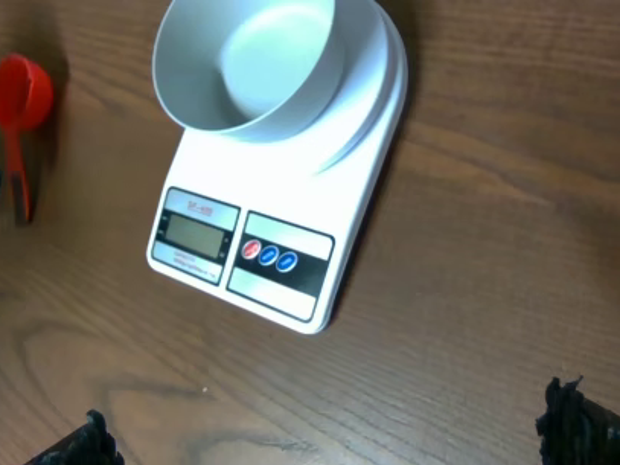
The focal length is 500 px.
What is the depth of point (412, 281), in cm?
29.5
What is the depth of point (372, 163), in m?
0.293
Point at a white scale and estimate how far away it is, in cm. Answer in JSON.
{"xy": [265, 200], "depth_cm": 32.0}
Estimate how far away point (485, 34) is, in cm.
30.1
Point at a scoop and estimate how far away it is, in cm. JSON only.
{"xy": [19, 92], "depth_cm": 45.3}
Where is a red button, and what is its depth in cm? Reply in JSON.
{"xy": [252, 249], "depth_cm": 32.3}
